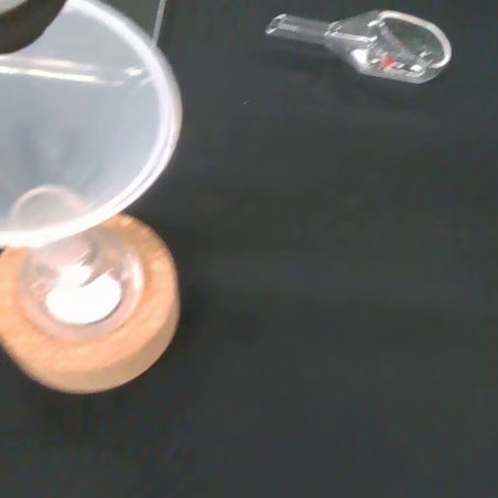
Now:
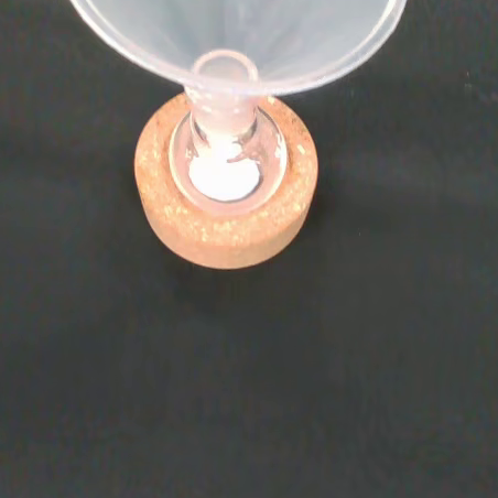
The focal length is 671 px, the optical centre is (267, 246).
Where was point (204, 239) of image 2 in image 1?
[60, 366]
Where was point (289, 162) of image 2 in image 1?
[145, 279]
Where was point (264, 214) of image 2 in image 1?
[122, 334]
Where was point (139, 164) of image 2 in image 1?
out of view
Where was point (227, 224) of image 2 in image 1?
[84, 348]
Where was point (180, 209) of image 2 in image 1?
[33, 339]
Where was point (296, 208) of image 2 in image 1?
[155, 325]
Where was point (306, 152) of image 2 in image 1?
[164, 267]
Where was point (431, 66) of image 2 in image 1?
[293, 171]
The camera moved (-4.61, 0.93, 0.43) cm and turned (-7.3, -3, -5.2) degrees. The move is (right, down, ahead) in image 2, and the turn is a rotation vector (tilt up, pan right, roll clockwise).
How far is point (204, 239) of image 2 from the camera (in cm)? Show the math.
In image 1: (60, 366)
Lens distortion: small
Corrected for the turn = (60, 366) rotated by (7.3, 3, 5.2) degrees = (94, 261)
Disparity in x = 94 - 204 = -110 px
Pixels from centre = 94 - 267 = -173 px
Depth = (focal length * move right - pixels from centre * move ahead) / disparity = (671 * (-4.61) - (-173) * 0.43) / (-110) = (-3093.31 - (-74.39)) / (-110) = -3018.92 / (-110) = 27.4 cm
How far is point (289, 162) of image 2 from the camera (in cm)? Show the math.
In image 1: (145, 279)
Lens distortion: small
Corrected for the turn = (145, 279) rotated by (7.3, 3, 5.2) degrees = (182, 184)
Disparity in x = 182 - 289 = -107 px
Pixels from centre = 182 - 267 = -85 px
Depth = (focal length * move right - pixels from centre * move ahead) / disparity = (671 * (-4.61) - (-85) * 0.43) / (-107) = (-3093.31 - (-36.55)) / (-107) = -3056.76 / (-107) = 28.6 cm
